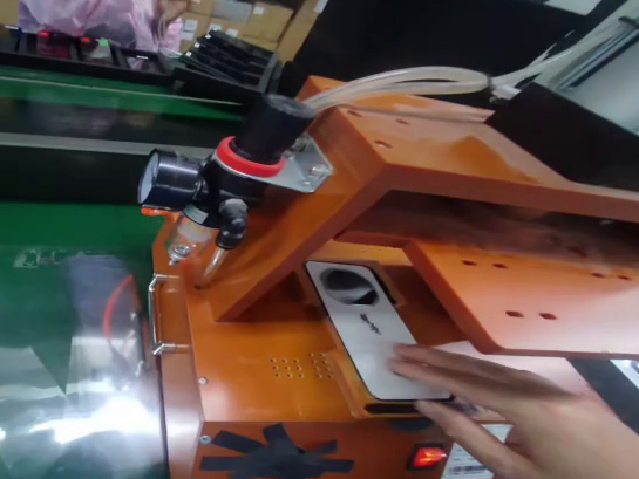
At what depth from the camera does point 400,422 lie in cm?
31.0

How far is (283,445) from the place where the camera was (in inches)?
10.06

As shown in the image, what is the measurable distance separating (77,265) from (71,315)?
0.089m

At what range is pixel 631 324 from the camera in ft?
0.894

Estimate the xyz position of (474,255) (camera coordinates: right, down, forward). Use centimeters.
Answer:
(7.5, 1.4, 26.1)

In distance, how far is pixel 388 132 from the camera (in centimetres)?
21.8

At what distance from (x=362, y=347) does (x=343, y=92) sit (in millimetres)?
244

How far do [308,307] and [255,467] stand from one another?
17.5 cm

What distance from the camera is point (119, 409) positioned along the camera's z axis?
10.87 inches

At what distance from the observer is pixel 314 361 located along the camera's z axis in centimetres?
31.6

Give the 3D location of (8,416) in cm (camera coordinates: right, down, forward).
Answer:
(-23.6, 19.2, 21.7)

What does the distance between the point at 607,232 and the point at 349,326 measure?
18.4 cm

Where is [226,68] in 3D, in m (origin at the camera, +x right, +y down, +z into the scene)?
(-0.228, -0.560, 1.008)

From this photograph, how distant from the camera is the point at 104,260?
1.326ft

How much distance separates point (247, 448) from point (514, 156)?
0.270 meters

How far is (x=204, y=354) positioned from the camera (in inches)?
10.46

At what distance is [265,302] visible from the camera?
0.340m

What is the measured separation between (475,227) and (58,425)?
1.162 ft
